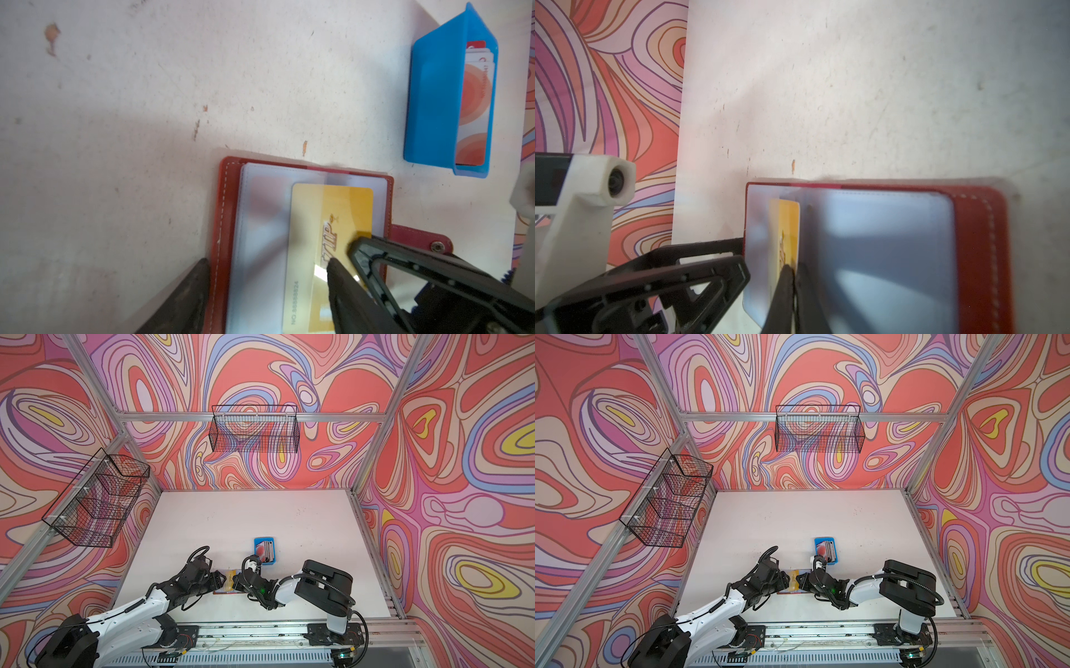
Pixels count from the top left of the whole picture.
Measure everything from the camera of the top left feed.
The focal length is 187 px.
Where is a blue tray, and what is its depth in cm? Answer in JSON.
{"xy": [434, 101], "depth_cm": 16.3}
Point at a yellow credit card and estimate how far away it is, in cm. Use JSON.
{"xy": [333, 208], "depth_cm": 11.5}
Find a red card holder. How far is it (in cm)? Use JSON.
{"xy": [224, 220], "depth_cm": 9.7}
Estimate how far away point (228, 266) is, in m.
0.097
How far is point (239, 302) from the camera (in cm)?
9.7
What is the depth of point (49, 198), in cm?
6.9
